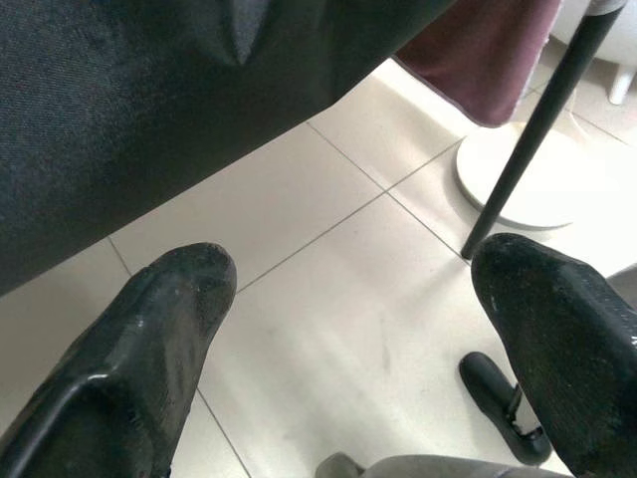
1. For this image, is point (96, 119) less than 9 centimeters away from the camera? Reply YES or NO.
NO.
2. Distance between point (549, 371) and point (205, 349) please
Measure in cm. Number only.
6.8
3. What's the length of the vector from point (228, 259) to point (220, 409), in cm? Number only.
67.4
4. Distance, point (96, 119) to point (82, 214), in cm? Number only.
3.9
